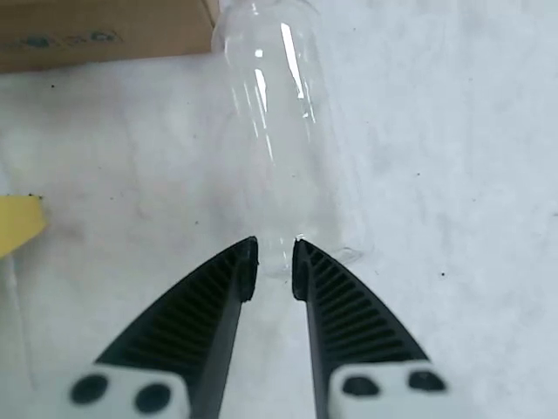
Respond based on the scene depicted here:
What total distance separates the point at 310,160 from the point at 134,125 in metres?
0.08

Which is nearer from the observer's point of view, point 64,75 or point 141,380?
point 141,380

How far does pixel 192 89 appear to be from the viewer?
17.9cm

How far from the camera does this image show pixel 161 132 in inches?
7.06

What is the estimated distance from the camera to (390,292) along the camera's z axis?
18.2 centimetres

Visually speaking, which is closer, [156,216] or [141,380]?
[141,380]

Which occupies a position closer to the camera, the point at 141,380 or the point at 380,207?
the point at 141,380

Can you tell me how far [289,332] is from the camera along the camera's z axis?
0.18 m

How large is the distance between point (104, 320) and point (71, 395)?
11.5 centimetres

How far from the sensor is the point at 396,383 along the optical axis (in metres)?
0.07

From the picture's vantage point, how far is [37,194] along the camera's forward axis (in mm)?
177

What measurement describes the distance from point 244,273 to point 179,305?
0.092 feet

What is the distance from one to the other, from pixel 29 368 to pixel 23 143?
10.1cm

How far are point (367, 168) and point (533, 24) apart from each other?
0.338ft

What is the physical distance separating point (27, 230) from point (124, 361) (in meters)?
0.11

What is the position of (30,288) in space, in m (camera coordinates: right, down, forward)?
(-0.115, 0.035, 0.176)

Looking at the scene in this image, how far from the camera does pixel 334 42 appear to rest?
180mm

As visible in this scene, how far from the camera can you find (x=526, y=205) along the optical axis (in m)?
0.18

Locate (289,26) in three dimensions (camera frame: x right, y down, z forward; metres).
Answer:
(0.001, -0.083, 0.178)

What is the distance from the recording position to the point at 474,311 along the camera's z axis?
182mm

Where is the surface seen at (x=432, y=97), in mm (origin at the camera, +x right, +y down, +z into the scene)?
(67, -52, 181)
